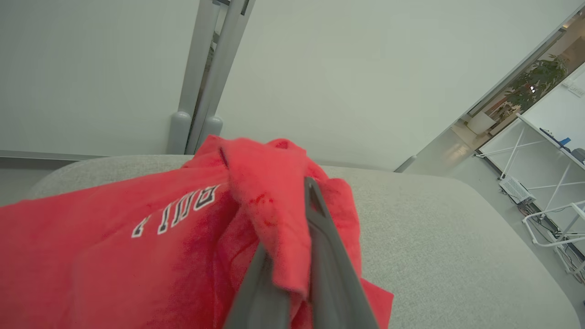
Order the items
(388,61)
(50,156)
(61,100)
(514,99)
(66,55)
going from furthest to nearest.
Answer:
1. (514,99)
2. (388,61)
3. (50,156)
4. (61,100)
5. (66,55)

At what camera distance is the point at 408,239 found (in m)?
0.341

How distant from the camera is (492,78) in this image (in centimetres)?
81.1

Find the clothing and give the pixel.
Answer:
[137, 256]

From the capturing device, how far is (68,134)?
1.428ft

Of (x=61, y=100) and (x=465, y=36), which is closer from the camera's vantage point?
(x=61, y=100)

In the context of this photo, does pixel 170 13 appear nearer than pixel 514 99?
Yes

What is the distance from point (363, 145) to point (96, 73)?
2.554ft

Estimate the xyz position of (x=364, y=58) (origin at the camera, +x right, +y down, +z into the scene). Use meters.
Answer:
(0.180, -0.260, 0.549)

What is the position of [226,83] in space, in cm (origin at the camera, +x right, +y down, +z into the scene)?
(-14.1, -17.1, 47.7)

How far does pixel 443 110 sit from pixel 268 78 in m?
0.731

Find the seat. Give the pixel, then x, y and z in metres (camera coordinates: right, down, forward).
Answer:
(434, 237), at (0.243, 0.126, 0.378)

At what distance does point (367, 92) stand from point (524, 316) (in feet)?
1.879

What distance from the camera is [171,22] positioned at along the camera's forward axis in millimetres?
364

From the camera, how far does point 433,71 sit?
669 millimetres

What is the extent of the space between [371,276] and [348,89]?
0.490m

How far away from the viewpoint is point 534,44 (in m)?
0.731

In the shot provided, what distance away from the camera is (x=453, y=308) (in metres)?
0.278

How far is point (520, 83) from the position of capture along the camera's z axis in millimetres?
3333
